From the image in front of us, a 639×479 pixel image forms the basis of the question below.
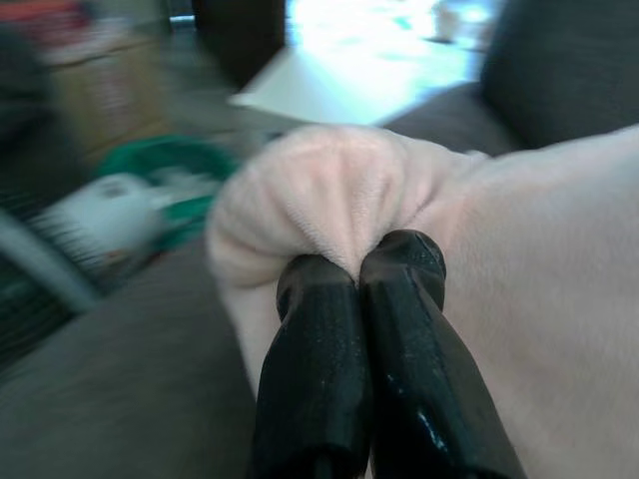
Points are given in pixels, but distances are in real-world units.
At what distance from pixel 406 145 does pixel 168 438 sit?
208 mm

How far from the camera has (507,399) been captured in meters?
0.093

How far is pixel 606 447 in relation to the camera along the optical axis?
86 mm

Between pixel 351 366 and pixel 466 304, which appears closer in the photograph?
pixel 351 366

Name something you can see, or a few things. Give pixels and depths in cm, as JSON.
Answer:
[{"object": "pink fabric", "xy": [329, 190], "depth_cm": 9.3}]

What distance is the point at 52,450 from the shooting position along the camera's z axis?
0.217 meters

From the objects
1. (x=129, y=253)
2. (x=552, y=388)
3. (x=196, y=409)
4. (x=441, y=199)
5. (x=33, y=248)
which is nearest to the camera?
(x=552, y=388)

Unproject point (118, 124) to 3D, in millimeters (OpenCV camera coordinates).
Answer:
(-448, -253, 896)

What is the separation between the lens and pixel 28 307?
461 millimetres

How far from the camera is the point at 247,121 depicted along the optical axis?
34.81 inches

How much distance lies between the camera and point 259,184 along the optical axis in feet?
0.305

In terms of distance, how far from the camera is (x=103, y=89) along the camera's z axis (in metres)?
0.846

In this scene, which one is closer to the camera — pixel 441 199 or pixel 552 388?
pixel 552 388

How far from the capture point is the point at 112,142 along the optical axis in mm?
900

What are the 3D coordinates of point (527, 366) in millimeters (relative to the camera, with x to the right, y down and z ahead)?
(49, 31, 96)

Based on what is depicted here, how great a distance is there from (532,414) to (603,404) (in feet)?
0.047

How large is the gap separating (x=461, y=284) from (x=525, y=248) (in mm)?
19
